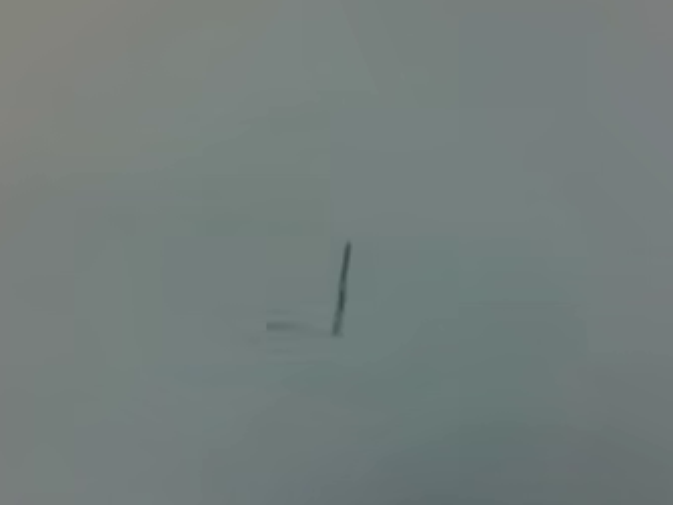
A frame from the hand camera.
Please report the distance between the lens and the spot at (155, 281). 0.34 metres
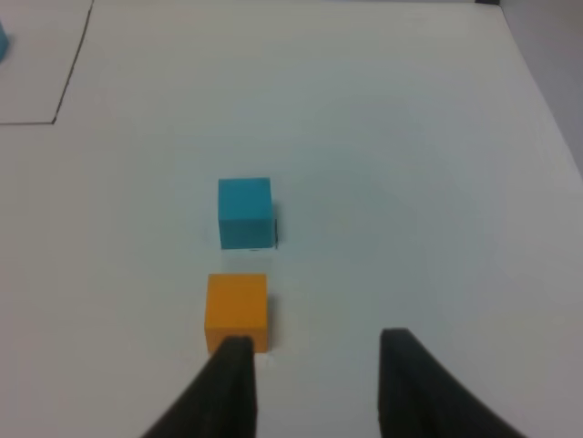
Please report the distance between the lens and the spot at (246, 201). 0.41 metres
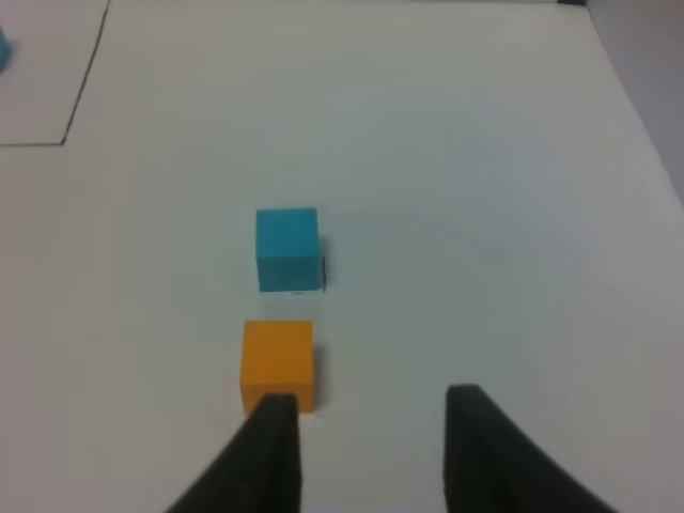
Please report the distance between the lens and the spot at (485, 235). 0.47 metres
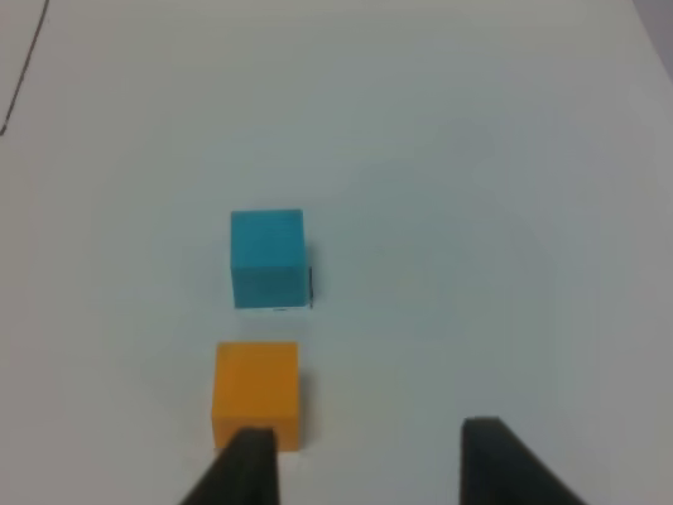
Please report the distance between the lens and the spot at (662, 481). 0.37 metres
